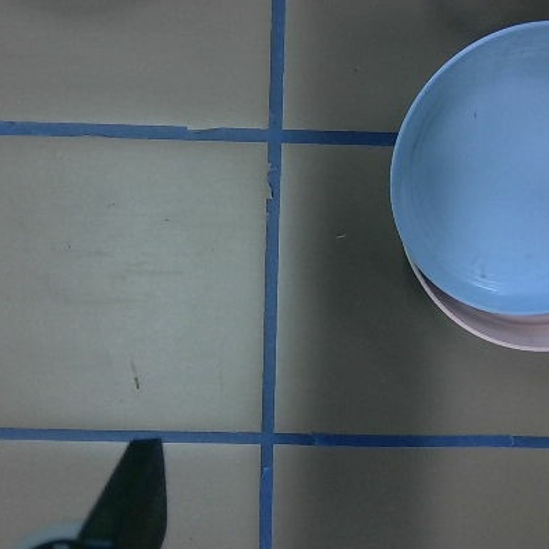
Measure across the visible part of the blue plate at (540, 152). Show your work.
Actual size ≈ 20.4 cm
Edge pixels: (537, 22), (537, 313)
Apparent size = 313 − 22 = 291 px
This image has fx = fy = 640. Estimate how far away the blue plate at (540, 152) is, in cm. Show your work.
Distance = focal length × actual size / apparent size = 640 × 20.4 / 291 = 44.9 cm
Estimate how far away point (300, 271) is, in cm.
49.4
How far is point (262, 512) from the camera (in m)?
0.53
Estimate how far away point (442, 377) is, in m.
0.51
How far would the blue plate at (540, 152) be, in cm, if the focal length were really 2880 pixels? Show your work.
Distance = focal length × actual size / apparent size = 2880 × 20.4 / 291 = 201.9 cm
